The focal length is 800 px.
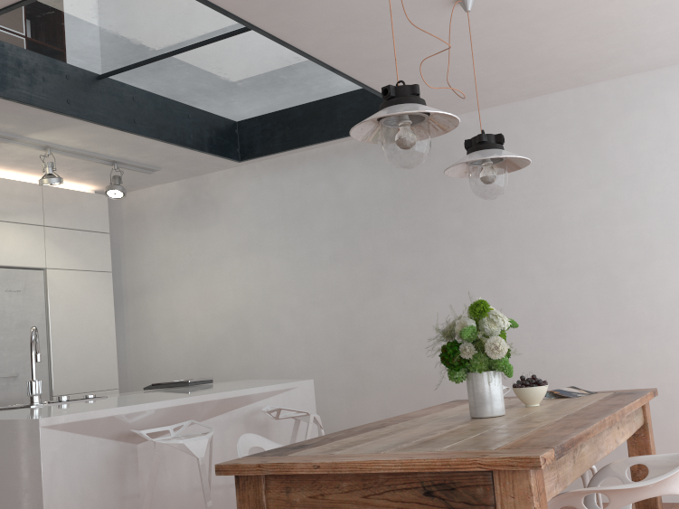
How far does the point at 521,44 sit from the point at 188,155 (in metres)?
2.60

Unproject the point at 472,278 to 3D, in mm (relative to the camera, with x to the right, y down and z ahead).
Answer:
(861, 158, 5168)

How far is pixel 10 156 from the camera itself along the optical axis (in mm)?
5363

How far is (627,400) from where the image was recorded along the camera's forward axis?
3031mm

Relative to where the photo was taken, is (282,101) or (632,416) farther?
(282,101)

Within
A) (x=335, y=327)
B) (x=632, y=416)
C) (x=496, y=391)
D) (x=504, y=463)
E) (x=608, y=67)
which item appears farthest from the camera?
(x=335, y=327)

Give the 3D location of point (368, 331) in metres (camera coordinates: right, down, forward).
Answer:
(0.20, 0.53, 5.52)

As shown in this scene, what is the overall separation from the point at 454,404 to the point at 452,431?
3.77ft

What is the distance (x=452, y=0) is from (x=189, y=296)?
357cm

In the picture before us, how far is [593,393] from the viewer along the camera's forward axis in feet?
11.6

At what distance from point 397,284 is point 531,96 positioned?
59.4 inches

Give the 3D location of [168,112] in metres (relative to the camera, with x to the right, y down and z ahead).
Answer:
(-1.13, -0.94, 5.36)

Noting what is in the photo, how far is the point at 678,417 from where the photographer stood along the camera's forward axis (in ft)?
14.8

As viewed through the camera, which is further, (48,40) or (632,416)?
(48,40)

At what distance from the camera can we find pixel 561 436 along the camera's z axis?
2190 millimetres

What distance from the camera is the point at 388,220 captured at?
5497mm

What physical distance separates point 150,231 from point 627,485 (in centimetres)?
507

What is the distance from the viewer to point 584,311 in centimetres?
480

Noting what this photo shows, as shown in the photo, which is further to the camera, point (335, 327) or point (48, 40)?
point (335, 327)

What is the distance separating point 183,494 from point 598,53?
3.21 m

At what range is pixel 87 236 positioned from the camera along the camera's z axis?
245 inches

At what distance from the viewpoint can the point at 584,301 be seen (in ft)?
15.8

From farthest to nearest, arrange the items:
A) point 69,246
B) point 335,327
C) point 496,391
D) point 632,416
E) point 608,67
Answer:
point 69,246, point 335,327, point 608,67, point 632,416, point 496,391
